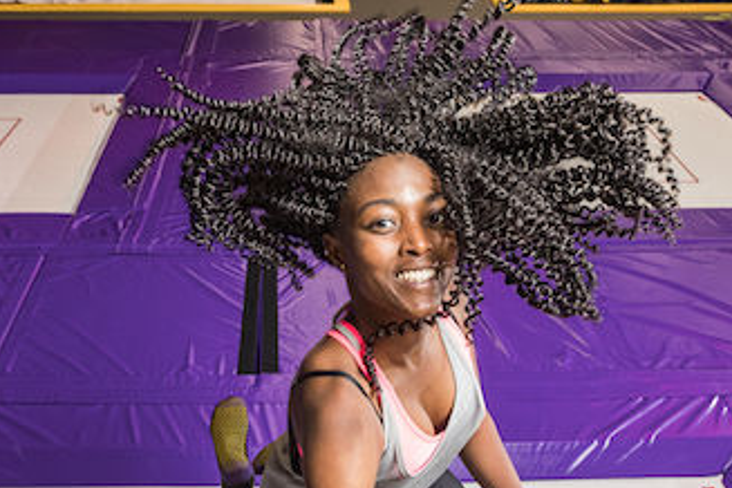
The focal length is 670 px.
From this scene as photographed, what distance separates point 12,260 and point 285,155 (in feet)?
5.88

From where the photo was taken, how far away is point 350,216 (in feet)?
3.13

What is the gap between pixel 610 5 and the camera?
5032mm

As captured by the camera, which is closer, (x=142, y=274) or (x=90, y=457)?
(x=90, y=457)

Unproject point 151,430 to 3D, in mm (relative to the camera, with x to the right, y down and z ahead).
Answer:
(-608, 528, 1809)

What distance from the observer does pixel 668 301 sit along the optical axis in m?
2.39

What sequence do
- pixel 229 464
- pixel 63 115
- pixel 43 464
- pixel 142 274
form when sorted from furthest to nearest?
pixel 63 115 > pixel 142 274 > pixel 43 464 > pixel 229 464

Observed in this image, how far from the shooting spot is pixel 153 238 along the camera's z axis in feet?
8.26

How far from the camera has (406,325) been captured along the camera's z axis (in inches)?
39.8

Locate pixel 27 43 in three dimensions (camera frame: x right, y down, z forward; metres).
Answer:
(-2.08, -1.22, 4.07)

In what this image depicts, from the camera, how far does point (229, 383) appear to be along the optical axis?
194cm

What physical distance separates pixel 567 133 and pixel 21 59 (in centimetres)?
375

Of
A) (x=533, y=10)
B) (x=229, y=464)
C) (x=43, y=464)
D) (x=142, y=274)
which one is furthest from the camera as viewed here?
(x=533, y=10)

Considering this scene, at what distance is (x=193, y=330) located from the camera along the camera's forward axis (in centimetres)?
214

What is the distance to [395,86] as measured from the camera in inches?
47.3

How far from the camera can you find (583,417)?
6.41 ft

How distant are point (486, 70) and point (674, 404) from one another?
50.7 inches

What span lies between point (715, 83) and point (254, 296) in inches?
124

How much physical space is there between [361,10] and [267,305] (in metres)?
3.43

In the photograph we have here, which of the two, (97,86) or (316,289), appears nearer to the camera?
(316,289)

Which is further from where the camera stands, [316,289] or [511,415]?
[316,289]

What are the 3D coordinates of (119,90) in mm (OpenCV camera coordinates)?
(-1405, -861, 3783)

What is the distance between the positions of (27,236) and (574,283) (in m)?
2.11
